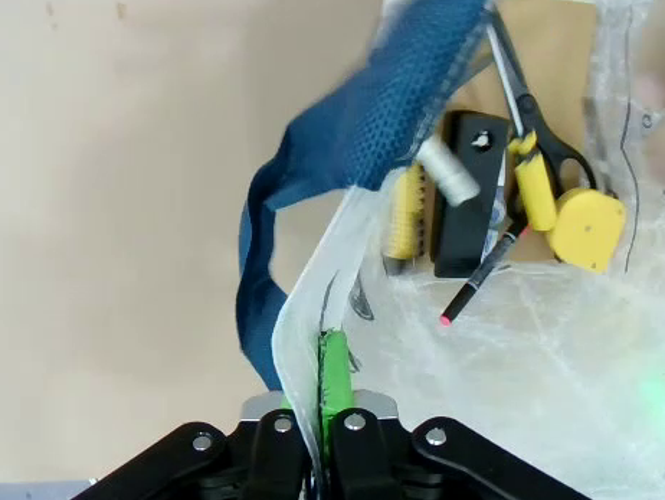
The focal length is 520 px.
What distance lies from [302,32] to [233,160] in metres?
0.071

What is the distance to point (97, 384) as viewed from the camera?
0.286 metres

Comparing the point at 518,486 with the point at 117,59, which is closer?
the point at 518,486

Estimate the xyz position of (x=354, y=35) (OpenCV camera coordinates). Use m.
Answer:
(0.010, -0.103, 0.234)

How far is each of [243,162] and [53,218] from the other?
0.355 feet

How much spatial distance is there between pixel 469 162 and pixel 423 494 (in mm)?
141

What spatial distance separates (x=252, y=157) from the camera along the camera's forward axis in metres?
0.251

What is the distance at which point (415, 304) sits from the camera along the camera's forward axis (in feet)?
0.831

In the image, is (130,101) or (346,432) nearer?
(346,432)

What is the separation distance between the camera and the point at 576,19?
0.687 feet

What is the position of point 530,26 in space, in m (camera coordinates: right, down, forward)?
(0.088, -0.101, 0.208)

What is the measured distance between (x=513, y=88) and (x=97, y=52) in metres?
0.196

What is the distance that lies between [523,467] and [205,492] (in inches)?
2.68

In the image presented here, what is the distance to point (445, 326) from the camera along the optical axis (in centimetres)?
25.5

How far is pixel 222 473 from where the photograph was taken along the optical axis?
103 mm

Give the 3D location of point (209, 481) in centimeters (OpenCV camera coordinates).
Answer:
(-2.7, 4.9, 10.1)

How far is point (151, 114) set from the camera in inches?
9.38

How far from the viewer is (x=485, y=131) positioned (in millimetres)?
206

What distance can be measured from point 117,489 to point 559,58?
0.773ft

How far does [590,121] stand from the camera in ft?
0.738

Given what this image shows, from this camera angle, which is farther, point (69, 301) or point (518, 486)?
point (69, 301)
